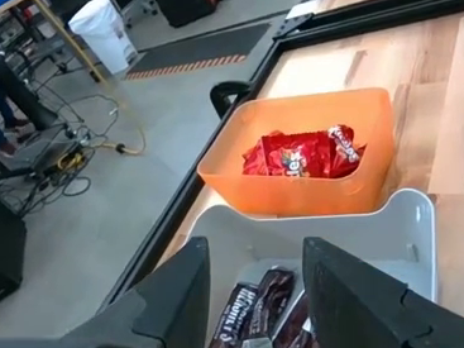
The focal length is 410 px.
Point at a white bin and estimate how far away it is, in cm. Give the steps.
Pixel: (96, 22)
Opposite edges: (92, 48), (122, 21)
Apparent size = √((122 - 92)² + (48 - 21)²) = 40 px
Actual size ≈ 38.9 cm
Distance = focal length · actual size / apparent size = 410 · 38.9 / 40 = 398.7 cm
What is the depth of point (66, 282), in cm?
207.6
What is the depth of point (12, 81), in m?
3.221
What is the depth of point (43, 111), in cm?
346.2
